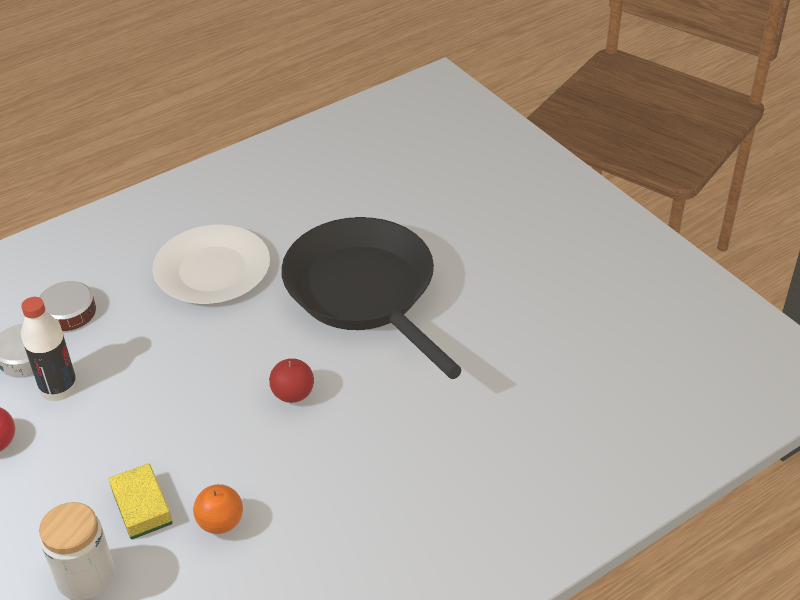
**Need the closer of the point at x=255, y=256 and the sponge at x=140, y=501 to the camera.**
The sponge at x=140, y=501

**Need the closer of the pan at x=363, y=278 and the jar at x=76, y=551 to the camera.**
The jar

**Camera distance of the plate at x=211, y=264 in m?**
2.0 m

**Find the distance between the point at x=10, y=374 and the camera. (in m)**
1.8 m

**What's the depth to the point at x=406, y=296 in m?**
1.9 m

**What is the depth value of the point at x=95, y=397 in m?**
1.8 m

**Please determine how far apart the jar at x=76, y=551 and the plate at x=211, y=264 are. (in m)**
0.6 m

